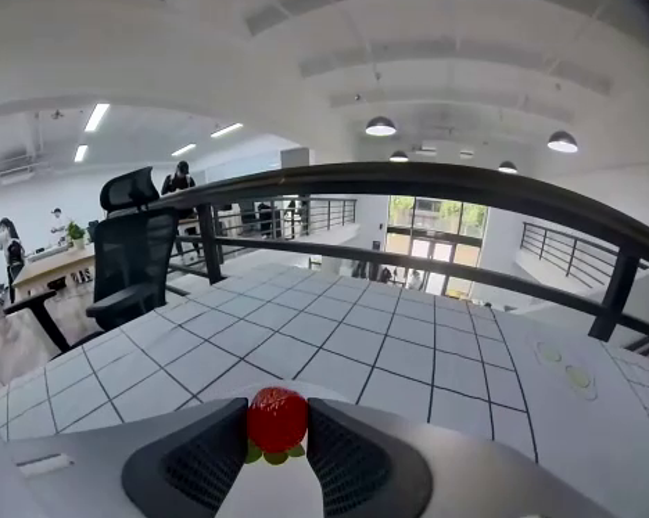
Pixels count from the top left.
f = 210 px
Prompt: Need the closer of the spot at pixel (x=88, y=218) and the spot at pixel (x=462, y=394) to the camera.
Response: That would be the spot at pixel (x=462, y=394).

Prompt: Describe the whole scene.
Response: A gripper with two dark jaws holds a red strawberry with green leaves over a white surface marked with a grid of dark lines. Behind it are a black railing and a black office chair, with people and a desk further back on the left. Beyond the railing is a bright, open interior with tall windows and hanging dome lamps.

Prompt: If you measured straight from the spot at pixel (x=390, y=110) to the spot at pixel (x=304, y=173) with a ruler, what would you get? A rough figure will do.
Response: Close to 224 inches.

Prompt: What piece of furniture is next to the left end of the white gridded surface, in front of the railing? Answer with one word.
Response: Chair

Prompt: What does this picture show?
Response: A gripper is holding a red strawberry above a white gridded surface in a bright, open office space with a black railing.

